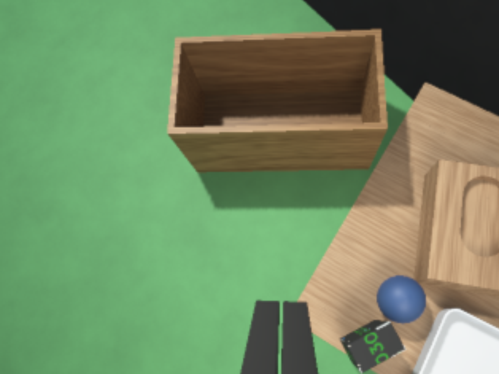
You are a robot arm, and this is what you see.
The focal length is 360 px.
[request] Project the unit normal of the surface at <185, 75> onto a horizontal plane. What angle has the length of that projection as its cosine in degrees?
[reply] 1 deg.
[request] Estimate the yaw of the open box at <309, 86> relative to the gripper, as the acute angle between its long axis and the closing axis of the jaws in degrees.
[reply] 1 deg.
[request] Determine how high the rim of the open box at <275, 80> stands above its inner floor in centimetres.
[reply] 11.1 centimetres.
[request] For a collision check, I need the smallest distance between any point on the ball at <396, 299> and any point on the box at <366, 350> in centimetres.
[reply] 0.8 centimetres.
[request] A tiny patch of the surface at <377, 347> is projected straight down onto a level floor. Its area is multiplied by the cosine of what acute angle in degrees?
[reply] 0 deg.
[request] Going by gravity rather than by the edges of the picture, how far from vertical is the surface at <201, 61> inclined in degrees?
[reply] 0 deg.
